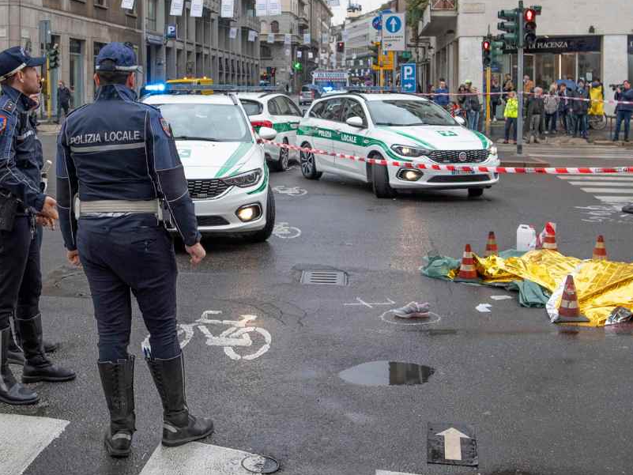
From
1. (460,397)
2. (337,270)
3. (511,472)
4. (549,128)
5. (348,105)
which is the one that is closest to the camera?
(511,472)

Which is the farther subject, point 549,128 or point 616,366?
point 549,128

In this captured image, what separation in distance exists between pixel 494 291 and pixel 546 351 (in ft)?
6.39

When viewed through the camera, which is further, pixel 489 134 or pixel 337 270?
pixel 489 134

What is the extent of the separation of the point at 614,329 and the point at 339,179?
11319mm

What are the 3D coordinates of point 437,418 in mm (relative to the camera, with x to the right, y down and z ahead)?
(646, 966, 5170)

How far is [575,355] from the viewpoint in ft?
21.1

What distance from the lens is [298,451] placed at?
15.4ft

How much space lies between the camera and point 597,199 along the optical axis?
14.9 metres

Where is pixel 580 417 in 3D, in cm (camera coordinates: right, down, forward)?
(142, 97, 517)

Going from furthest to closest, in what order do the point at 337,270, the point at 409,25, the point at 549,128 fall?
the point at 409,25 > the point at 549,128 > the point at 337,270

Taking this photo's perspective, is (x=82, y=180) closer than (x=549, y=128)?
Yes

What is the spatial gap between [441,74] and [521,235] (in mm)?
43181

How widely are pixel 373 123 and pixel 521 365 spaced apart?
987cm

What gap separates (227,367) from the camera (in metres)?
6.17

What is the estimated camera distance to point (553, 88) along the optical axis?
31032 millimetres

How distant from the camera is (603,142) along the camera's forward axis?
2914 cm

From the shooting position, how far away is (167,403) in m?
4.83

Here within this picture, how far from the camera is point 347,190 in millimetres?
16292

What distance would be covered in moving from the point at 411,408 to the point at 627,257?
552cm

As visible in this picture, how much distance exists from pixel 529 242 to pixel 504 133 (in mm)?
22640

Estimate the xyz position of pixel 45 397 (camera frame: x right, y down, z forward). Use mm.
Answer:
(-1530, 906, 5601)

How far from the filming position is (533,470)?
4.45 m
